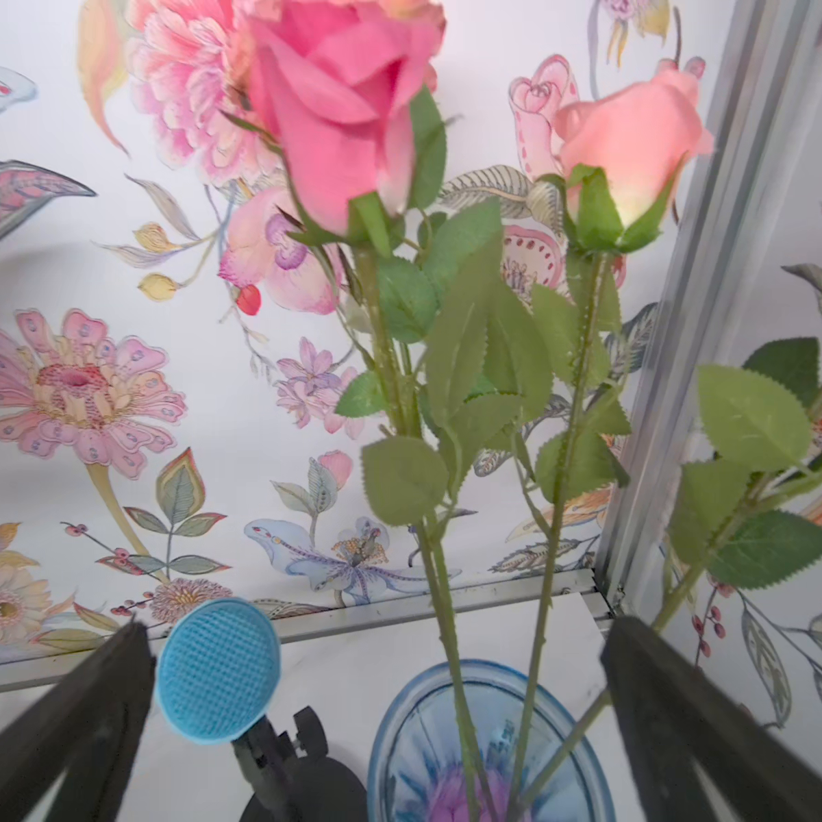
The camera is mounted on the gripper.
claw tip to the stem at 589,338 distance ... 14.9 centimeters
